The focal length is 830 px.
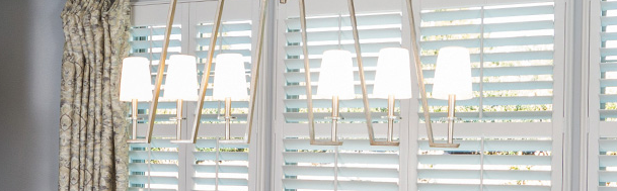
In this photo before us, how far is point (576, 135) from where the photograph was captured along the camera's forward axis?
3618 millimetres

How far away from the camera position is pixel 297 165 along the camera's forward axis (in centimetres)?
411

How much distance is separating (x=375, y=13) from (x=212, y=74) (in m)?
0.93

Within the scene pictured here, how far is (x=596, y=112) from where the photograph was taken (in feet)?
11.7

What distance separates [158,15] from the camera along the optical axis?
452cm

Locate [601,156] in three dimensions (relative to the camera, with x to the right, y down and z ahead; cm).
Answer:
(126, 26, 355)

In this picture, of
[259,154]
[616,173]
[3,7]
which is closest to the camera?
[616,173]

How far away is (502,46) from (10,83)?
115 inches

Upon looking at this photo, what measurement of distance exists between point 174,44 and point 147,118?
1.40 ft

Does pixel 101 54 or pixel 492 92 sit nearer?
pixel 492 92

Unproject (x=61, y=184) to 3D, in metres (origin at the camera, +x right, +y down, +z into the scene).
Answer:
(-1.36, 0.49, 4.54)

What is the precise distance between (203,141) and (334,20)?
950 millimetres

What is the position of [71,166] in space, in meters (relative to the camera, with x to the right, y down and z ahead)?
(-1.30, 0.39, 4.53)

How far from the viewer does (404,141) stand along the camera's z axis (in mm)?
3892

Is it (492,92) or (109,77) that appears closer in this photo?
(492,92)

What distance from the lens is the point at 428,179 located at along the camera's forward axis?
12.6 feet

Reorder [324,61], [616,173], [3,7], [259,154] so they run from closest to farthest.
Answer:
[324,61] → [616,173] → [259,154] → [3,7]

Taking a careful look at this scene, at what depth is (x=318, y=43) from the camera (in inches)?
161

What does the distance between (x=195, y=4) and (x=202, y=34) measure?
0.56 feet

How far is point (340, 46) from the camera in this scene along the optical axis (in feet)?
13.2

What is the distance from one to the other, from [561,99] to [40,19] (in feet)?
9.80

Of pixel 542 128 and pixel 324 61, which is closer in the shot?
pixel 324 61

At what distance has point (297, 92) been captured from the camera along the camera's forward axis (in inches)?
162
